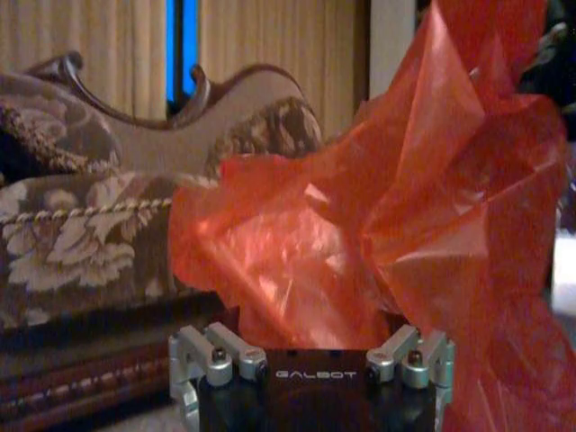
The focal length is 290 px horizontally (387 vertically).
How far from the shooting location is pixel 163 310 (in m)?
0.72

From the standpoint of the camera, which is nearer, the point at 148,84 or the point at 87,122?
the point at 87,122

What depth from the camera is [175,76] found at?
88.44 inches

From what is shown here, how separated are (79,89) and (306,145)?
3.738 ft

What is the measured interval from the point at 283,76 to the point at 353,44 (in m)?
1.47

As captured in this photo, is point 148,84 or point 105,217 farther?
point 148,84

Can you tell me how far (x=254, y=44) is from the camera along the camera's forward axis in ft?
8.13

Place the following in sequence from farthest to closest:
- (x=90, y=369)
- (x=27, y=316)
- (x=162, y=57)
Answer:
(x=162, y=57)
(x=90, y=369)
(x=27, y=316)

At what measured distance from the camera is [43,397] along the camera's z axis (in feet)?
1.92

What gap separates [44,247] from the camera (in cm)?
52.0

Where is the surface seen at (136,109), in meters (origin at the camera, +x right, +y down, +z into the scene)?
(-1.030, -0.544, 1.921)

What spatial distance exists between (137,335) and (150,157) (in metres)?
0.91

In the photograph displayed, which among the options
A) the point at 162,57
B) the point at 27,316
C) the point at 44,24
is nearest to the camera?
the point at 27,316

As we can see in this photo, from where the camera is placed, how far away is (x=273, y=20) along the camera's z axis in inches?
101.66

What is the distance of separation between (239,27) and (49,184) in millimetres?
2161

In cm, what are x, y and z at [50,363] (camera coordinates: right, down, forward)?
(-49.6, 22.2, 59.5)

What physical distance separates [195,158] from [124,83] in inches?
31.41

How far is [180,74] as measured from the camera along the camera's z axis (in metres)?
2.27

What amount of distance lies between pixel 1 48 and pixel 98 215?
5.544 feet

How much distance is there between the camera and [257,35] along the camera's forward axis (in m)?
2.50

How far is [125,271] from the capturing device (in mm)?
591

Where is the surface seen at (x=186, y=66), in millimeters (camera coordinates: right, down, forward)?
(-827, -899, 2281)

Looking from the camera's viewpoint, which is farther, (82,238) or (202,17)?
(202,17)
